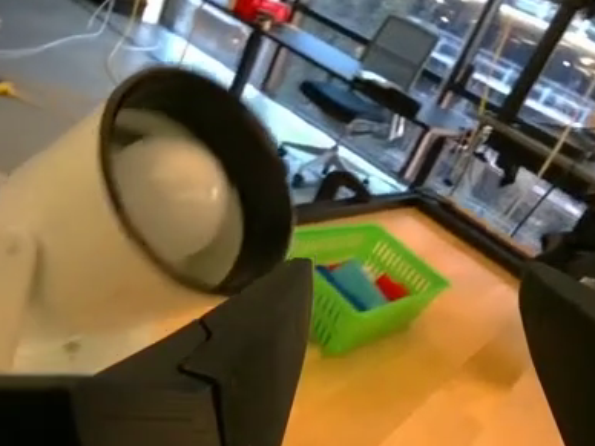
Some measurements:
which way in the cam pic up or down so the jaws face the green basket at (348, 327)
Down, toward the green basket.

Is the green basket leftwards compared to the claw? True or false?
True

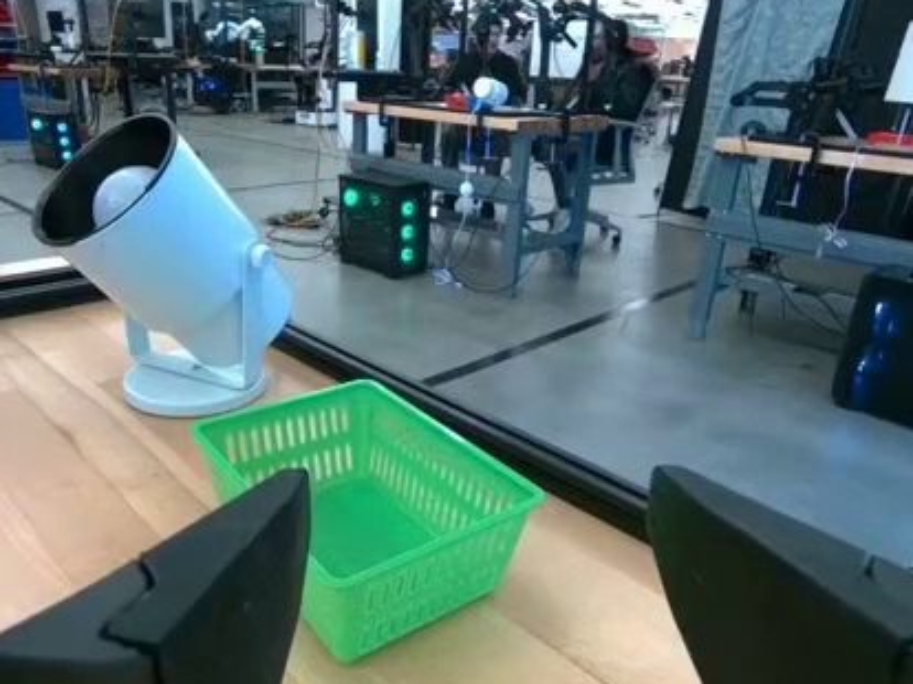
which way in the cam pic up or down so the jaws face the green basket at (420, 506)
Down, toward the green basket.

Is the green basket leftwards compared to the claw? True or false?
True

